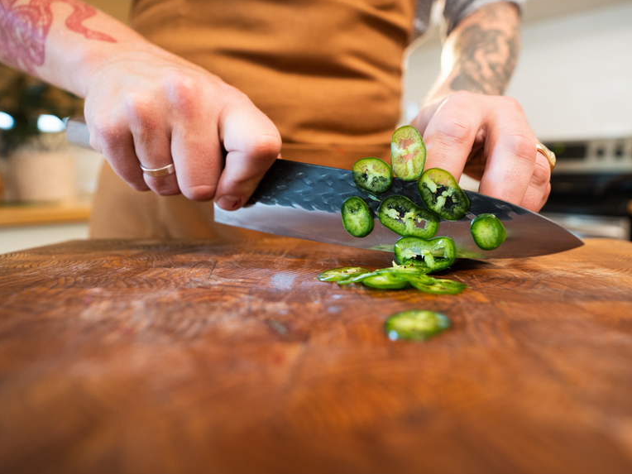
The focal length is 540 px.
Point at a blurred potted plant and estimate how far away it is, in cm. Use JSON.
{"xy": [35, 139], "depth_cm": 95.7}
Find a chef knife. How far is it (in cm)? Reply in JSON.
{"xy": [328, 190], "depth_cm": 39.4}
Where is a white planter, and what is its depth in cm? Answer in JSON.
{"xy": [44, 175], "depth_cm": 95.0}
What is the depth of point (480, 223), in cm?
35.9
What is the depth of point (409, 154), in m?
0.361
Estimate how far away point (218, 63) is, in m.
0.491
